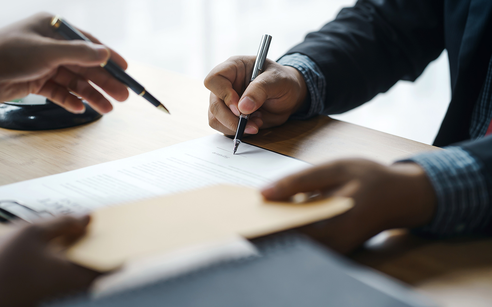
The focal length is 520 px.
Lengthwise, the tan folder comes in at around 196 millimeters.
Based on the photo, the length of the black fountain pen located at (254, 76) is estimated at 139 millimeters.
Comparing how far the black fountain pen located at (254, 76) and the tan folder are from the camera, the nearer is the tan folder.
